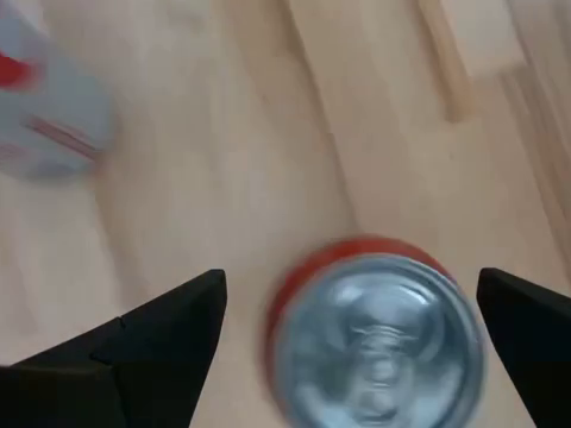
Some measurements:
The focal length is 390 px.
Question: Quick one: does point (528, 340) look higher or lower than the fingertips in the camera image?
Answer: In the camera image, point (528, 340) appears lower than the fingertips.

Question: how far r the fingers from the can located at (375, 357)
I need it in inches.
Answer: That's about 3.8 inches.

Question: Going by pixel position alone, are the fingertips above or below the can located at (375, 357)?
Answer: The fingertips appear above the can located at (375, 357) in the picture.

